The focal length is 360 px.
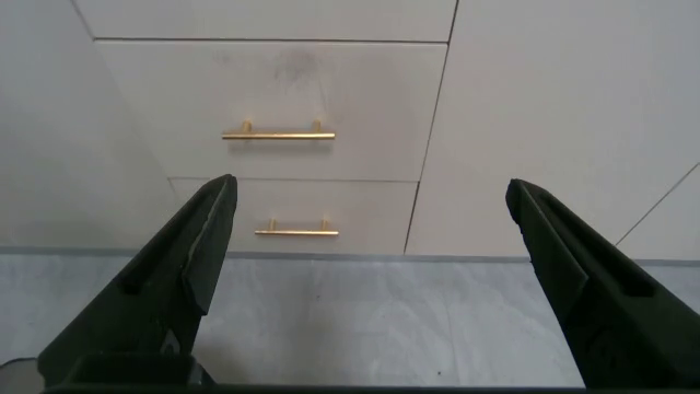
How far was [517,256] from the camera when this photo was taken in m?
0.762

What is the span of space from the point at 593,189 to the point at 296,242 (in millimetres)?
542

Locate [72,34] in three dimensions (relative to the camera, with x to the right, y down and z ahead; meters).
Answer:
(-0.304, -0.177, 0.393)

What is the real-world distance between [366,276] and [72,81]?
1.997ft

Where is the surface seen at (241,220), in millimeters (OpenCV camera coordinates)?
(-199, 47, 662)

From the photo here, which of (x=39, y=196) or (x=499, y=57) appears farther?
(x=39, y=196)

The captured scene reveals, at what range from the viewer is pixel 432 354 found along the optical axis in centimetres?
69.5

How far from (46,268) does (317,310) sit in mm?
620

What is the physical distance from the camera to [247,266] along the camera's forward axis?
805 mm

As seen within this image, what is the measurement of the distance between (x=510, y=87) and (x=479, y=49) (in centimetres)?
7.1

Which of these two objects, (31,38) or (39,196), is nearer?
(31,38)

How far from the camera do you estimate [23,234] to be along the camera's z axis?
0.703 metres

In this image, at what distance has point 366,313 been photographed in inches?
29.23

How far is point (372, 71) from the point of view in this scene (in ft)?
1.399

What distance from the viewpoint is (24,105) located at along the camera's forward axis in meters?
0.467

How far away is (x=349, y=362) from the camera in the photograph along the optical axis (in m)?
0.685

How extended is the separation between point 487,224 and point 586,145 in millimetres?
218

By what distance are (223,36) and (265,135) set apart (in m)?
0.130

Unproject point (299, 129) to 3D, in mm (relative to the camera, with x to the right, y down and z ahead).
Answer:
(-68, -89, 493)

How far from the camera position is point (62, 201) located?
623 millimetres

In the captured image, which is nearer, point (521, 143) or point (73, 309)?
point (521, 143)
